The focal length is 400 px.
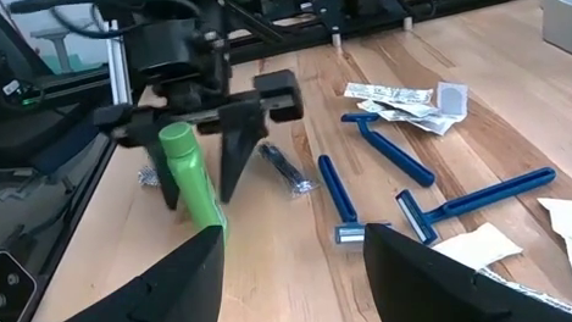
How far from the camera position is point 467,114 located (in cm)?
38.7

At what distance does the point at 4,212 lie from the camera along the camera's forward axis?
1913 mm

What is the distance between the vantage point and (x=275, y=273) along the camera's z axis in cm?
27.0

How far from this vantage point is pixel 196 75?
12.63 inches

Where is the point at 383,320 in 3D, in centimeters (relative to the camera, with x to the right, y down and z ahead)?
(2.3, 3.8, 9.4)

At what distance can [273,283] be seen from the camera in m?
0.26

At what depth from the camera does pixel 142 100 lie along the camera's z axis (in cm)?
58.5

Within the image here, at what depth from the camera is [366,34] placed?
0.61m

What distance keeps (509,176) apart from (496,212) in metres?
0.04

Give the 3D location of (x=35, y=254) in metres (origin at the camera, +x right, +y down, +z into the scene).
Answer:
(-0.207, 0.077, 0.311)

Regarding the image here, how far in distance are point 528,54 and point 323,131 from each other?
0.843 ft

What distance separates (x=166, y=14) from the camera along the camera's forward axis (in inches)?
12.54

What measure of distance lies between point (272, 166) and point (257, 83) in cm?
8.8

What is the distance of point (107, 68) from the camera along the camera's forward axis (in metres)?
0.64

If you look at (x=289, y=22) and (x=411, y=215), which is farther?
(x=289, y=22)

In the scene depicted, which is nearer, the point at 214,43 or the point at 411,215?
the point at 411,215

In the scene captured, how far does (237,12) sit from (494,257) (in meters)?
0.47

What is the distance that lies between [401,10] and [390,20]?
0.082 feet

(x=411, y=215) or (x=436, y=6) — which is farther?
(x=436, y=6)

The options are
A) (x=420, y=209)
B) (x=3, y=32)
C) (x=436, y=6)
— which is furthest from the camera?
(x=3, y=32)

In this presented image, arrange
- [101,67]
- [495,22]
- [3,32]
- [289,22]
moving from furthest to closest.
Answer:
[3,32] → [289,22] → [101,67] → [495,22]

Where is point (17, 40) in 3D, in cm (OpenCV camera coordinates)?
(-106.2, -47.6, 149.7)

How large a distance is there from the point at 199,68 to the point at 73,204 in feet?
0.66
